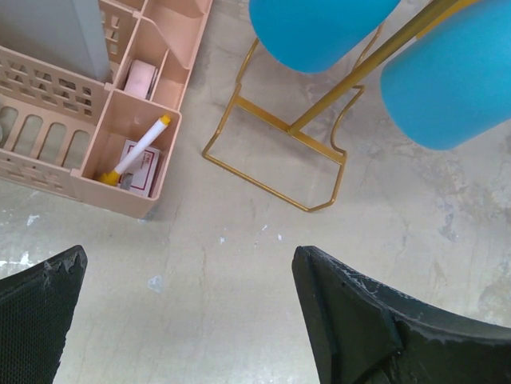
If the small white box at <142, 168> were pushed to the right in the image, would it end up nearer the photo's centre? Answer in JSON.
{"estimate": "yes"}
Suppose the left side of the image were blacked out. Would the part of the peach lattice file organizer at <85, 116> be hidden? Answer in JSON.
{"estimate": "yes"}
